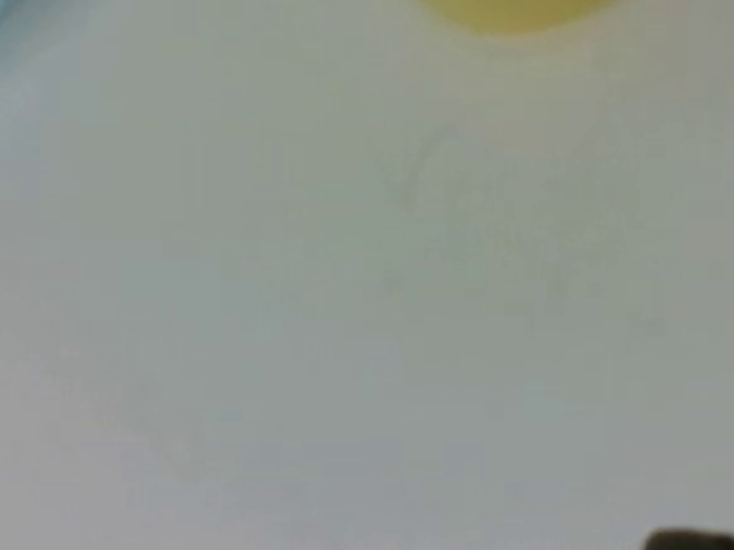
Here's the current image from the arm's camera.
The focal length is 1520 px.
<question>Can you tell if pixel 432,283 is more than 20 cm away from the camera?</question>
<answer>Yes</answer>
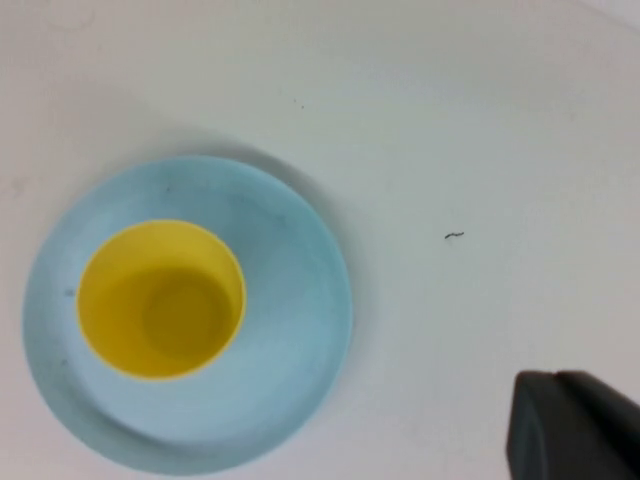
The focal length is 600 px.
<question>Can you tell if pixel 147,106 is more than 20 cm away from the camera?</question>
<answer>Yes</answer>
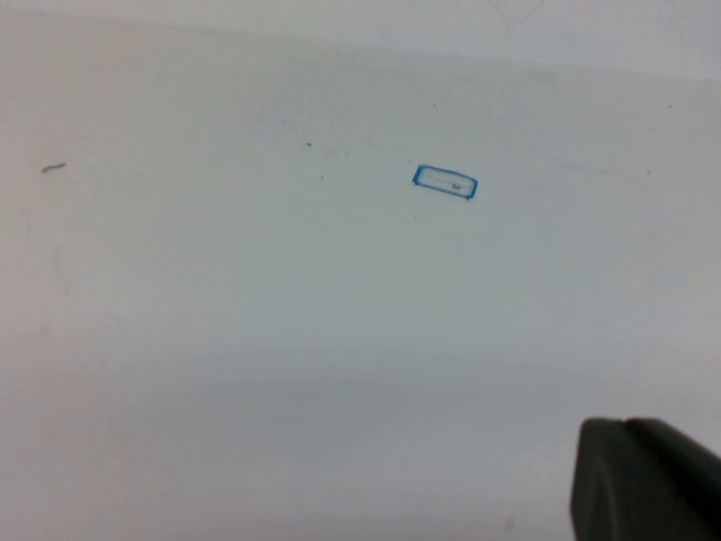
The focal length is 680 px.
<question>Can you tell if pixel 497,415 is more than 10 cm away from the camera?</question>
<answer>Yes</answer>
